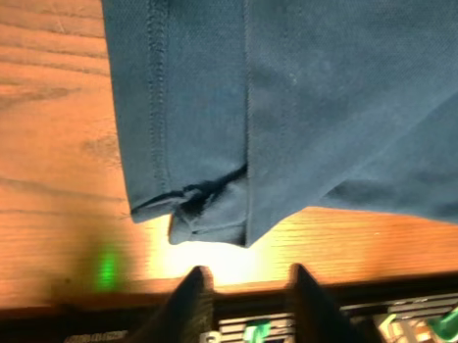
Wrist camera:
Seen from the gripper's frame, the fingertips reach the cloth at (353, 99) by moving 2 inches right, 1 inch up and 3 inches forward.
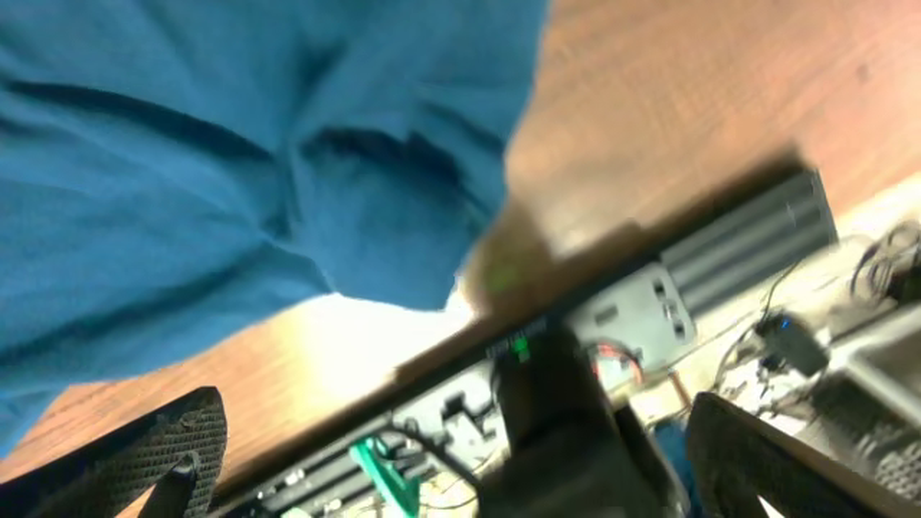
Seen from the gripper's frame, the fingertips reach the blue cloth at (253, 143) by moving 4 inches left, 1 inch up and 7 inches forward.
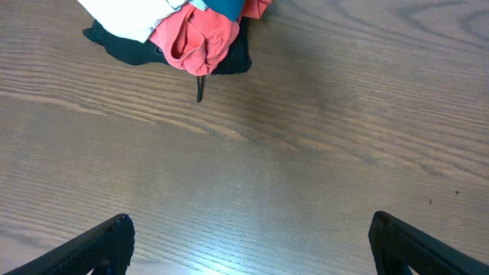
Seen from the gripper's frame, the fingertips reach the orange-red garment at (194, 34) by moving 2 inches left, 2 inches up and 9 inches forward.
